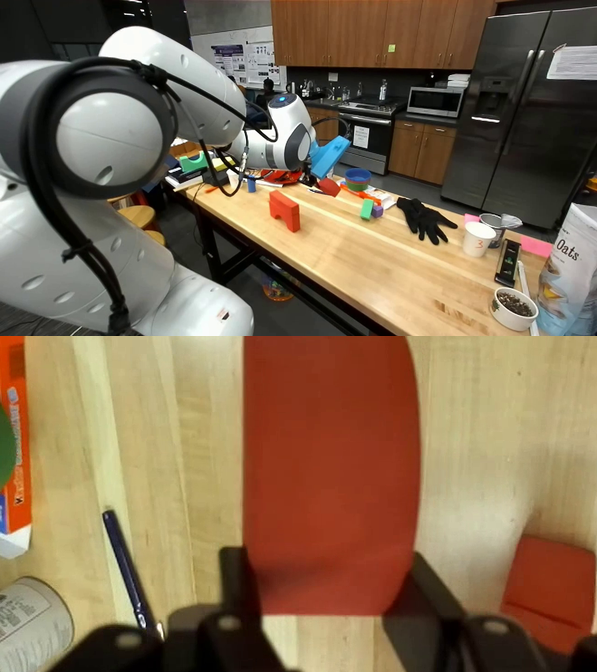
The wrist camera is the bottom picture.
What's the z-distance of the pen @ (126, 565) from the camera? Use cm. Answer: 48.5 centimetres.
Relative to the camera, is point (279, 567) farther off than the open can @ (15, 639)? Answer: No.
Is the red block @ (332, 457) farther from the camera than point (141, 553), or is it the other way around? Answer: Point (141, 553).
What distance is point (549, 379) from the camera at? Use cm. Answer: 33.8 centimetres.
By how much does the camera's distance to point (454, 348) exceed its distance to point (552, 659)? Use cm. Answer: 21.7 centimetres.
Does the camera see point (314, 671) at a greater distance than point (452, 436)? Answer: Yes.
